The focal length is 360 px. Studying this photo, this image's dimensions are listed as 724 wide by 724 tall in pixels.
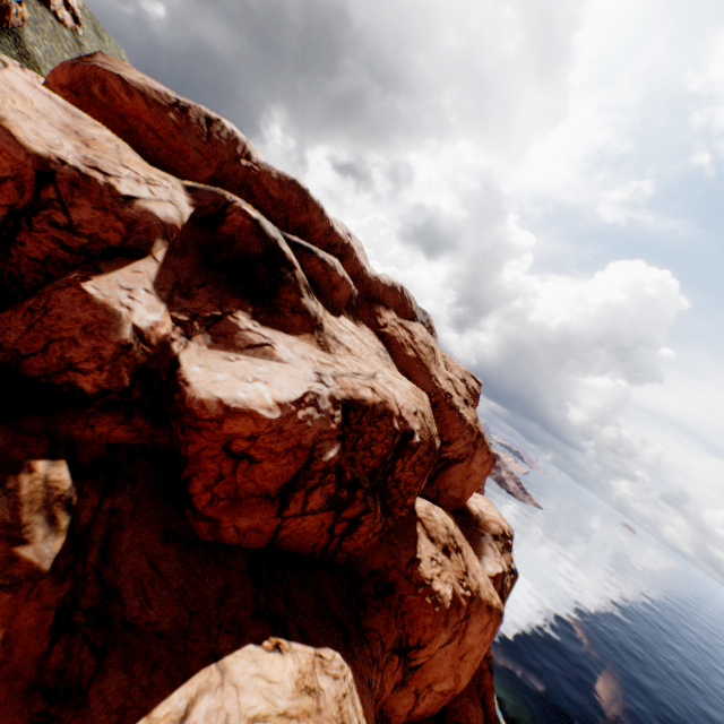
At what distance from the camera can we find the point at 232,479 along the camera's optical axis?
1459cm

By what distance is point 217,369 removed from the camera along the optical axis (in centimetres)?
1526

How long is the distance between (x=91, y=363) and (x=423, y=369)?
2531cm

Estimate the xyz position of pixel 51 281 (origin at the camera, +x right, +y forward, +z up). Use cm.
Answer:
(-1284, 1497, 334)

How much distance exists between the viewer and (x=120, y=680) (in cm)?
966

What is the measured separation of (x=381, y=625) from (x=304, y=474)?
10.0m

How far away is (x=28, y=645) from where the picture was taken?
30.4 ft

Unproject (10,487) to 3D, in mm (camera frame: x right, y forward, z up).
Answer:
(-9976, 10281, -3550)

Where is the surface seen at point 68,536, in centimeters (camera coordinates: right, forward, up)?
(-868, 1070, -517)

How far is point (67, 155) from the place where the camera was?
15.2m

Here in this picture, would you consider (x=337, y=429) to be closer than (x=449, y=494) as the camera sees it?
Yes

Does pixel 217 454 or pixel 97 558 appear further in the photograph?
pixel 217 454

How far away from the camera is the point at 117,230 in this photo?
51.3 ft

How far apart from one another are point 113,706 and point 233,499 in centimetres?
643

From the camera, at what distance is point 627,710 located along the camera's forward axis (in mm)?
52875

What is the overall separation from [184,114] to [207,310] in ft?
50.2

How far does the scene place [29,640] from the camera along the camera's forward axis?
9.31 meters

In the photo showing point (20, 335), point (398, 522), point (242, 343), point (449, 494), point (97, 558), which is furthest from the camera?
point (449, 494)

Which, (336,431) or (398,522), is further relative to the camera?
(398,522)

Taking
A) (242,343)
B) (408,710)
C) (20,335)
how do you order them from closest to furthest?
1. (20,335)
2. (242,343)
3. (408,710)

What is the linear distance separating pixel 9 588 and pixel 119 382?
6441 mm

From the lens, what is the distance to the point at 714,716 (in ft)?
226

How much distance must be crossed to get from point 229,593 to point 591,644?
3245 inches
